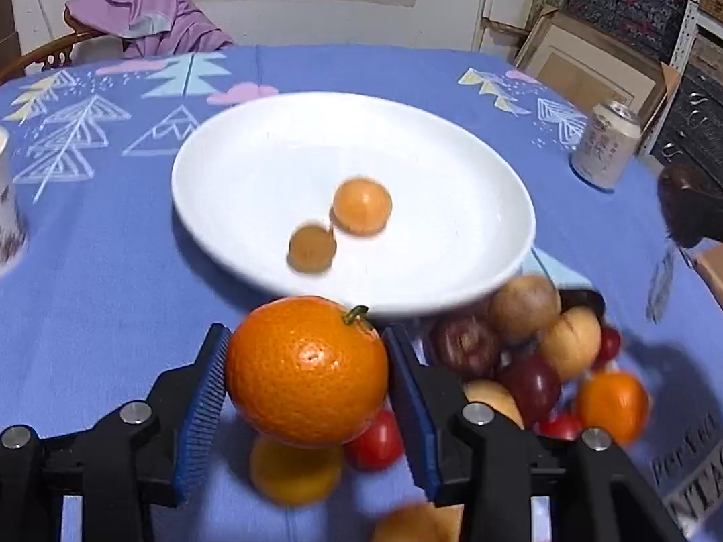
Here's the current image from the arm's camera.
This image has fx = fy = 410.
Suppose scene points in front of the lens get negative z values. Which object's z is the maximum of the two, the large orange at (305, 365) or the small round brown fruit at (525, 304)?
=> the large orange
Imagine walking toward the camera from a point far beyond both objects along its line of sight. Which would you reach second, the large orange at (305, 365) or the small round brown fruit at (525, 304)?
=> the large orange
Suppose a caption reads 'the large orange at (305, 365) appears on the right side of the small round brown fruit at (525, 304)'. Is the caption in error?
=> yes
